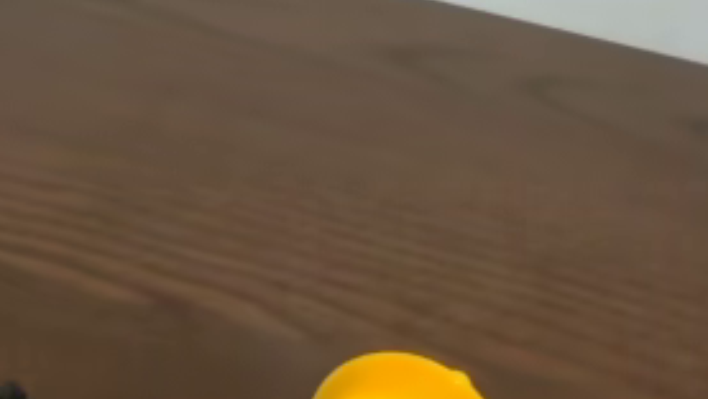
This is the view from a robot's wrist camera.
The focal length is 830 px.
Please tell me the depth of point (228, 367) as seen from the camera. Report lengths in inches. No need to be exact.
12 inches

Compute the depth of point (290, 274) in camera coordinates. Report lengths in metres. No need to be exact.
0.35 metres

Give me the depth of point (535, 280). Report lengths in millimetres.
372 millimetres

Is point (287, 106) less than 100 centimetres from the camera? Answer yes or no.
Yes

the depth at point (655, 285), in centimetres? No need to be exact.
38 centimetres

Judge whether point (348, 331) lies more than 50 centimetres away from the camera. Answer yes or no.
No

